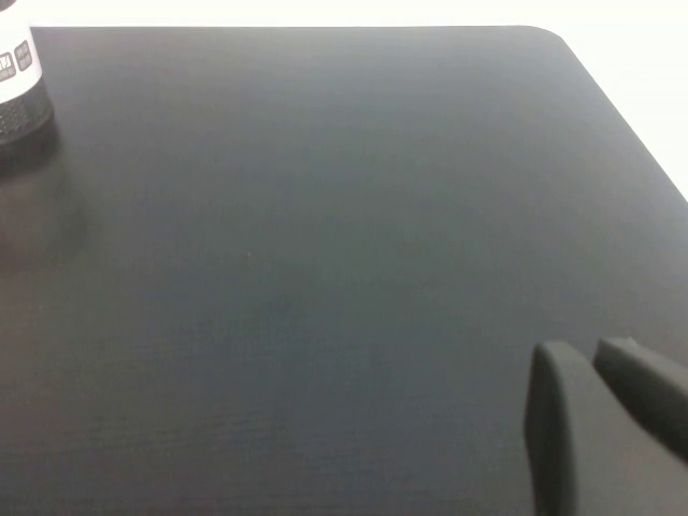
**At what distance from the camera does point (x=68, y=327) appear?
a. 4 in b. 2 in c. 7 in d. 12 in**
d.

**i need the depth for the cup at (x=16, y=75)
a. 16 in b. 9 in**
a.

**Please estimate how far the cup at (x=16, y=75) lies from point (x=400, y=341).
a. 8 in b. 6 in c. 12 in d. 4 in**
c.

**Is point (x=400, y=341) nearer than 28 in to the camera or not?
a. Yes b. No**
a.

